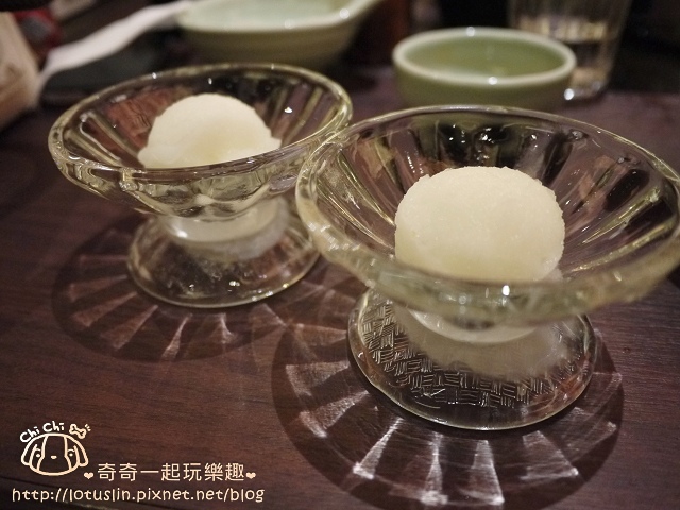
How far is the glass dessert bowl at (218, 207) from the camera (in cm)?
21.8
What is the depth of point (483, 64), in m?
0.307
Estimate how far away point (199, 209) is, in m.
0.190
